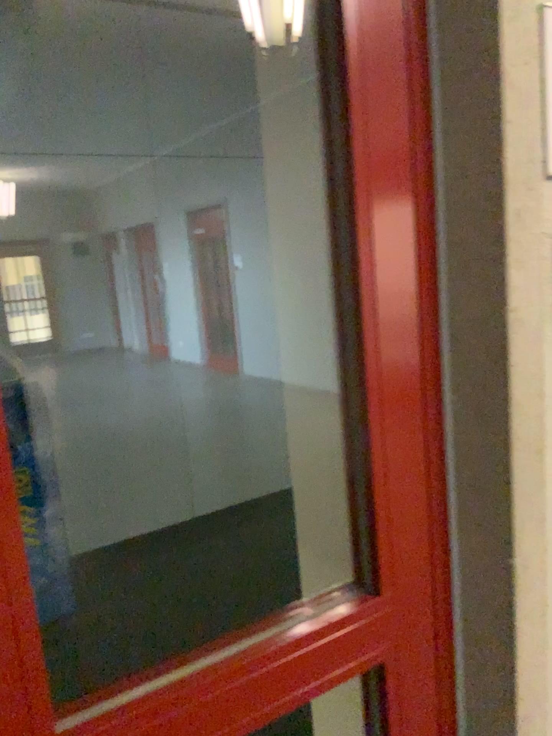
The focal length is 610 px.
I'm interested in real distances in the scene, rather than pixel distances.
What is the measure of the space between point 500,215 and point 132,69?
301 cm

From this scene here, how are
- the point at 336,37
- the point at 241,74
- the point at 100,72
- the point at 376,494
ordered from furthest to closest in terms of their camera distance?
the point at 241,74 → the point at 100,72 → the point at 376,494 → the point at 336,37

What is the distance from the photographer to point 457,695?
0.89 meters

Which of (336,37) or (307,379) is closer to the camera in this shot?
(336,37)

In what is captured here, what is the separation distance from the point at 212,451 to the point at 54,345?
1116mm

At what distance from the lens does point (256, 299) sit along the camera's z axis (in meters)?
3.75

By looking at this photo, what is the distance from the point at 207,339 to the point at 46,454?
3.92 feet

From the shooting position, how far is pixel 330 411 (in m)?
1.31

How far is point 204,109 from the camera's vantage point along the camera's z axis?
11.3ft

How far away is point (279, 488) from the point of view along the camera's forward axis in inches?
155

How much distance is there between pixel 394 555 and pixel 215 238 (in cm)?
296

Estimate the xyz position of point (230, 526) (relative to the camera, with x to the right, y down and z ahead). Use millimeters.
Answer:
(-264, 983, 3629)

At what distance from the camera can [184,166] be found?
11.2 ft

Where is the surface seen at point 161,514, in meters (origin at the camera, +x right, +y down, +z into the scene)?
(-0.66, 0.90, 3.56)

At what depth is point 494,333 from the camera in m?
0.76

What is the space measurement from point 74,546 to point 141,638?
822mm

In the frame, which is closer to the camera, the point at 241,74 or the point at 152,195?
the point at 152,195

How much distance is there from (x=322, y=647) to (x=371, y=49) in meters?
0.70

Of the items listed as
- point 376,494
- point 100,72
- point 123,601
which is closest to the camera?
point 376,494

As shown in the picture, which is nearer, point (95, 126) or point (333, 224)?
point (333, 224)

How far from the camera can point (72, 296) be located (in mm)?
3166

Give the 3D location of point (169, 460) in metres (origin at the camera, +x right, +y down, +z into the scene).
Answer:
(-0.61, 0.58, 3.54)

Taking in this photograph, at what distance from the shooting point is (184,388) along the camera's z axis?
3545mm
